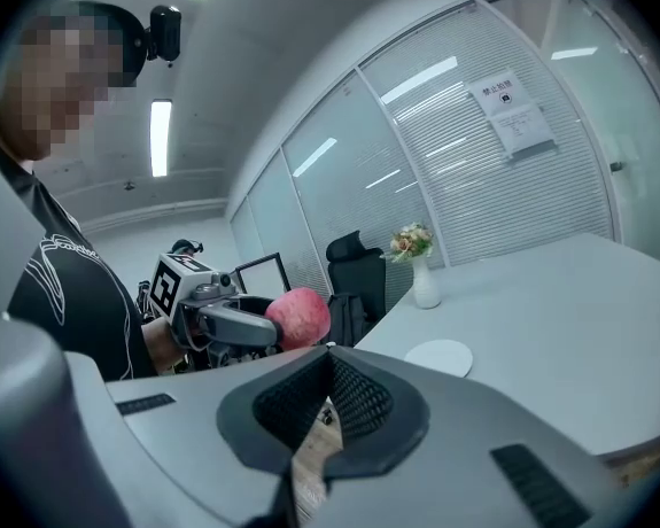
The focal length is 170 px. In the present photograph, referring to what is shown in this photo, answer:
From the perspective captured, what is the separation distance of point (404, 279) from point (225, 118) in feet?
11.311

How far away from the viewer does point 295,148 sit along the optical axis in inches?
63.05

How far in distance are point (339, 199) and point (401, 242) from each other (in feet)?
3.210

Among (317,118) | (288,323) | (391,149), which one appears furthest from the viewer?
(317,118)

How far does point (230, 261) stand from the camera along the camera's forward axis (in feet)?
10.544

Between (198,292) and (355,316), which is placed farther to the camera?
(355,316)

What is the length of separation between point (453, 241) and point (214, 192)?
13.638 ft

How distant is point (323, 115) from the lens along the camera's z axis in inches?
50.53

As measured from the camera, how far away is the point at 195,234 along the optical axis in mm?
2921

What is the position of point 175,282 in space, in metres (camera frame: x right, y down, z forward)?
(-0.174, 0.021, 0.158)

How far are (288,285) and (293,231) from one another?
74.4 centimetres

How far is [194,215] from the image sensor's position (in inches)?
116.93

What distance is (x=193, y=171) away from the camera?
2.543 m

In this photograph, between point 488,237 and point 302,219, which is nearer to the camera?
point 488,237

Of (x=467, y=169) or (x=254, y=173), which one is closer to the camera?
(x=467, y=169)

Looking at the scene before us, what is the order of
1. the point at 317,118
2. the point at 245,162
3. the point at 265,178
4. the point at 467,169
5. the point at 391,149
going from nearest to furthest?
the point at 467,169, the point at 391,149, the point at 317,118, the point at 265,178, the point at 245,162

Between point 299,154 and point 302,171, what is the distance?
7.75 inches

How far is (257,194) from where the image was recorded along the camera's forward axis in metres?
2.282

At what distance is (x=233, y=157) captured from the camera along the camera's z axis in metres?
2.583

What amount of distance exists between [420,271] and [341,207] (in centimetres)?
100.0

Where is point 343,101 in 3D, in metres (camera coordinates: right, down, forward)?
(0.105, -1.344, 1.118)

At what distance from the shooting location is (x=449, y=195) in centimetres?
86.2

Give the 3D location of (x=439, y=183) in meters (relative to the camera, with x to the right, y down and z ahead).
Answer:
(0.653, -0.488, 0.881)
